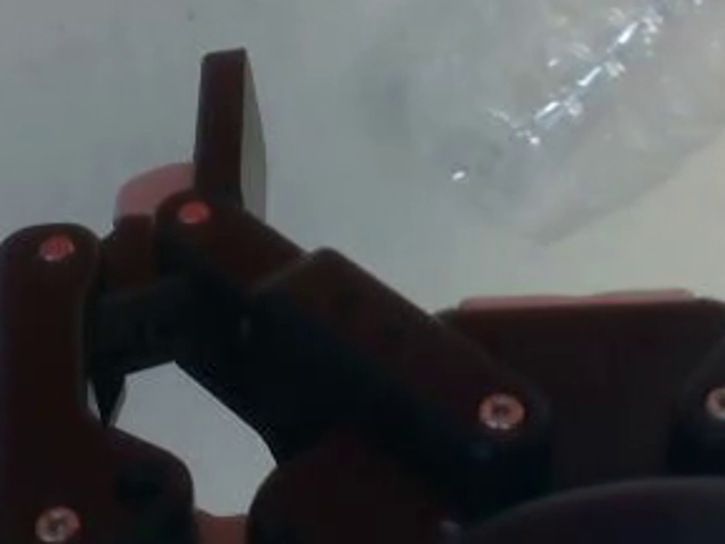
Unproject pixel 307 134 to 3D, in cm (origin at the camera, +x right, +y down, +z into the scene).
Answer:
(-1.6, -3.9, 43.4)

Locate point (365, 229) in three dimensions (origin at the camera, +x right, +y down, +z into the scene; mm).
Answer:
(1, -13, 460)

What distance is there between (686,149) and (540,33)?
0.052m

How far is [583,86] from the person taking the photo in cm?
37.2

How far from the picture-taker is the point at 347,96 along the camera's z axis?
16.78 inches

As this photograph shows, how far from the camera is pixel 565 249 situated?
0.474 metres

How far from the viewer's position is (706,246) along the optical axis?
480 mm

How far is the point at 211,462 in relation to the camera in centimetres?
52.5

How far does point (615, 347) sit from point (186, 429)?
14.70 inches

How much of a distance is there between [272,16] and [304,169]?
0.053m

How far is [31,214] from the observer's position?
1.456ft

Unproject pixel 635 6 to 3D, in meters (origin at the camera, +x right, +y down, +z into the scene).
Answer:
(0.063, -0.062, 0.356)

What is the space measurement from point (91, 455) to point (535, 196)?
0.861 ft

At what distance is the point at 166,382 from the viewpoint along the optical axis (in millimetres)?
496

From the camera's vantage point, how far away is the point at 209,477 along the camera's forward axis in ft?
1.739

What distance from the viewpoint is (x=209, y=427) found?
1.681 ft
